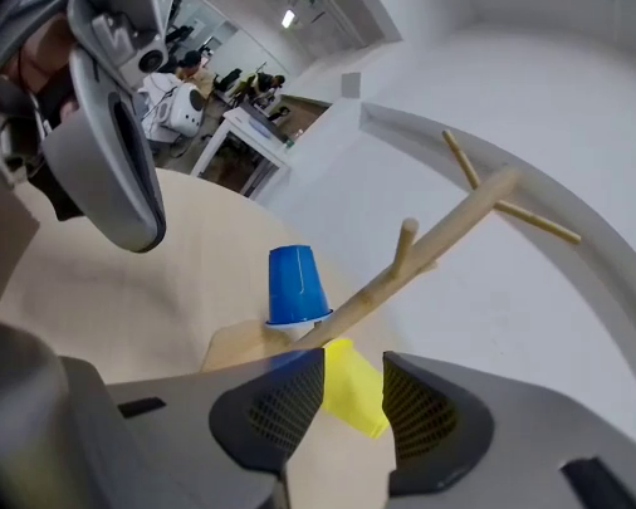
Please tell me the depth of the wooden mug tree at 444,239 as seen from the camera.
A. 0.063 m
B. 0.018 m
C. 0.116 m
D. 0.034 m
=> C.
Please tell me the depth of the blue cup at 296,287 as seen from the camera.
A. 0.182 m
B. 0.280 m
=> A.
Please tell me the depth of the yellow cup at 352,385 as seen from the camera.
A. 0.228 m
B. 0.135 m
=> B.
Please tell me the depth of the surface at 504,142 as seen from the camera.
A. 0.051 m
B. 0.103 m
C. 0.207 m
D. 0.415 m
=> D.
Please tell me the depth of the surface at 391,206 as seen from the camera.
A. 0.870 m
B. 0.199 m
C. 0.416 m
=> A.
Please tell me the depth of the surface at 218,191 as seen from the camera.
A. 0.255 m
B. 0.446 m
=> B.
